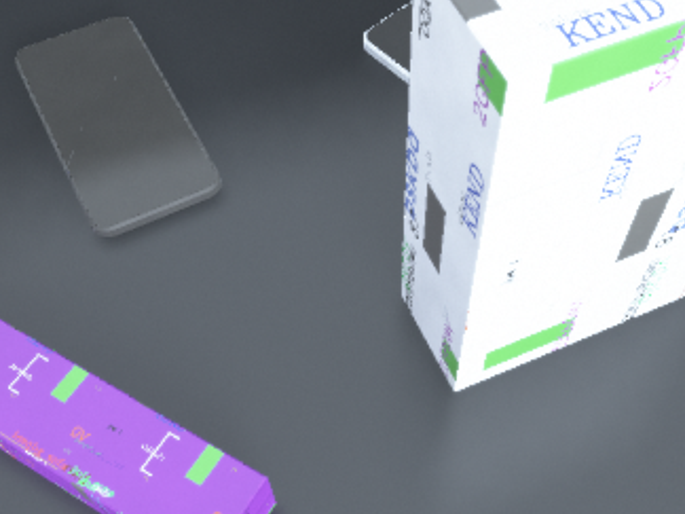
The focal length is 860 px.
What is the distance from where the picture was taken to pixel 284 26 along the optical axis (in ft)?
1.836

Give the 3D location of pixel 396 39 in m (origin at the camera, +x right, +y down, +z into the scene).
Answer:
(0.033, -0.130, 0.539)

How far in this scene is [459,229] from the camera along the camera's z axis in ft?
1.069

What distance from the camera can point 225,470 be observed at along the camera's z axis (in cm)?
35.7

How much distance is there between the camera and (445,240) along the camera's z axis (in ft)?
1.138

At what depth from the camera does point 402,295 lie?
0.442 m

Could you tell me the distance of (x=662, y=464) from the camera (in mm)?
387

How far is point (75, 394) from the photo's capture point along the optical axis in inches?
14.96

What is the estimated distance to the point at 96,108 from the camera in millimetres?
514

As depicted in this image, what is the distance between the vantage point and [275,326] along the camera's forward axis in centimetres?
43.7
